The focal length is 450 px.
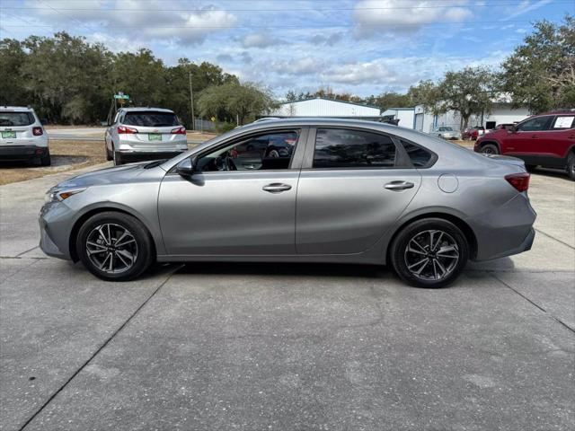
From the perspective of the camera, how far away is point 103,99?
65.9 meters

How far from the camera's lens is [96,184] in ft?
14.2

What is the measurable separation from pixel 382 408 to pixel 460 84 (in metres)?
58.5

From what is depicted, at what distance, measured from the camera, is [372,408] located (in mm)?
2582

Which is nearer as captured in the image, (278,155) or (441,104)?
(278,155)

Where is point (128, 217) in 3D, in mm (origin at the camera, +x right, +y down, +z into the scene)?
(-1490, 21, 4270)

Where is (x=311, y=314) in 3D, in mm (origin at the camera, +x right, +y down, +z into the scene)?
(197, 823, 3768)

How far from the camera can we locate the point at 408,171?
4207mm

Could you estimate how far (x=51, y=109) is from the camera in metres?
67.1

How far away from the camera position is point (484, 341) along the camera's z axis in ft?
11.0

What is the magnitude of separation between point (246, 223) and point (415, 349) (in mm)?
1847

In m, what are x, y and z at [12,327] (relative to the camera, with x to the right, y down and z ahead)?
(-2.12, 0.86, 3.50)

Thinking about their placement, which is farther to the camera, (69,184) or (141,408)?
(69,184)

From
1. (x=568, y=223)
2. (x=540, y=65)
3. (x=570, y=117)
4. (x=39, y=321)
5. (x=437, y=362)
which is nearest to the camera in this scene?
(x=437, y=362)

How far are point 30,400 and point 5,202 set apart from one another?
6855mm

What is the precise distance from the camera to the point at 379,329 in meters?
3.51

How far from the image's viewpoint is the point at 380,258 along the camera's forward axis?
431 cm

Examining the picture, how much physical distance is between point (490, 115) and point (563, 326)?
5940cm

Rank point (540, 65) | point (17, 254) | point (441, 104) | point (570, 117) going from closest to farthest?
point (17, 254) → point (570, 117) → point (540, 65) → point (441, 104)

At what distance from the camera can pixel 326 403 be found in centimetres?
261

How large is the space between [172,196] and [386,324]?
2.21 m

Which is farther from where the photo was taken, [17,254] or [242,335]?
[17,254]

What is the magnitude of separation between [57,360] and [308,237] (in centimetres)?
223
